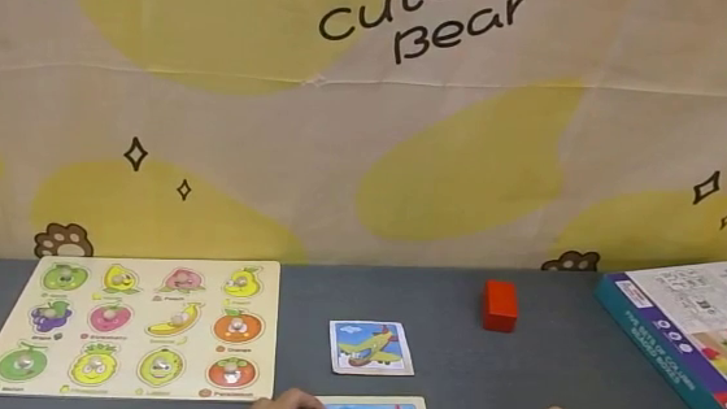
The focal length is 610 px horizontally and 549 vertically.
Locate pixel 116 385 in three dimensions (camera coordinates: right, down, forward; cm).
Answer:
(-24.7, 20.2, 57.5)

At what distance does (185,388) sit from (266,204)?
0.250 m

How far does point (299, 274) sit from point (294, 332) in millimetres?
126

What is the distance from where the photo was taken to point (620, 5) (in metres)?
0.630

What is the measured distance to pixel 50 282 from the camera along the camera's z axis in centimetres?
69.0

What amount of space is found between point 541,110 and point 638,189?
17.6 centimetres

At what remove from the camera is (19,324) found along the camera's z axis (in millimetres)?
624

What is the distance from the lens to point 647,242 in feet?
2.675

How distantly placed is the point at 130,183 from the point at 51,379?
25.5 centimetres

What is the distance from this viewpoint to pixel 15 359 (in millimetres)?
583

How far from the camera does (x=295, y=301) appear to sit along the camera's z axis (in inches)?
28.61

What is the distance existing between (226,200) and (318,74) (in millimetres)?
197

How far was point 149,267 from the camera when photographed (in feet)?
2.407

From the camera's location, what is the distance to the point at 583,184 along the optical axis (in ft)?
2.474

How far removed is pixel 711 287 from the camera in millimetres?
744

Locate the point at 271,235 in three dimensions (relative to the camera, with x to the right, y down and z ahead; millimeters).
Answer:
(-112, 42, 741)

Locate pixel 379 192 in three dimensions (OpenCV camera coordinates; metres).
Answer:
(0.017, -0.014, 0.723)
